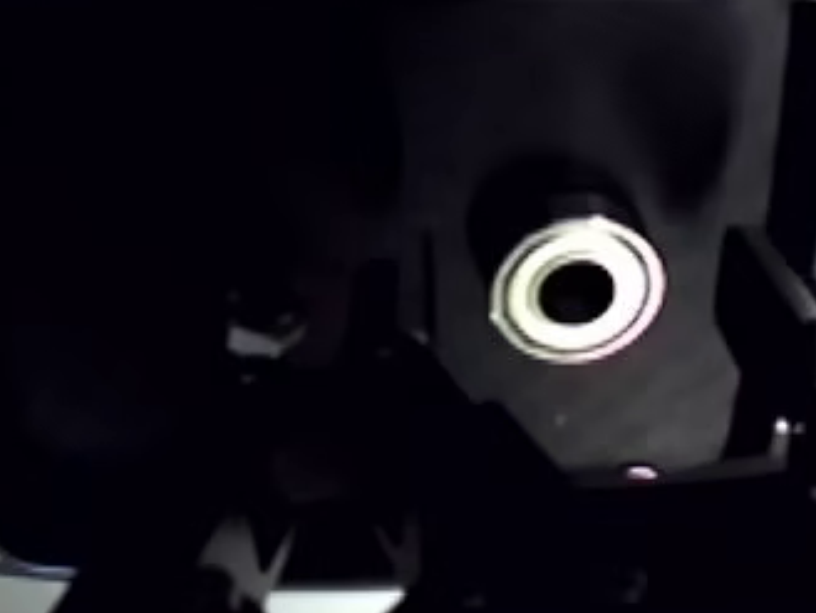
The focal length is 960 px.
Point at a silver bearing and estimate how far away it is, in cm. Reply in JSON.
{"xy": [591, 251], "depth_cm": 18.0}
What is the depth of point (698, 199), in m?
0.18
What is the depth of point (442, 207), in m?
0.18
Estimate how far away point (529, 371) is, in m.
0.20
